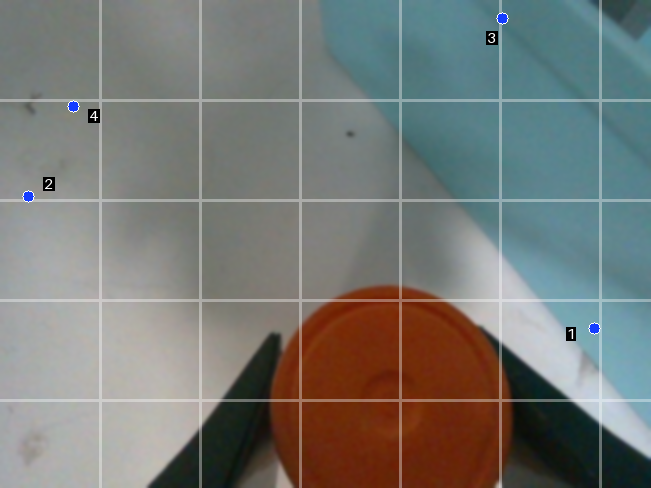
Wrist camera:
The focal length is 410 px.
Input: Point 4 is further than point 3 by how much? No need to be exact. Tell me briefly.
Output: Compared with point 3, point 4 is farther from the lens by 10 centimeters.
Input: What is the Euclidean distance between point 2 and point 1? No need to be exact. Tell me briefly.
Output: Straight-line distance, point 2 to point 1: 24 centimeters.
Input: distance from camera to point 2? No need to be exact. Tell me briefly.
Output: The distance between the lens and point 2 is 18 centimeters.
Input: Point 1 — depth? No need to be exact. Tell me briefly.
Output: The camera is separated from point 1 by 14 centimeters.
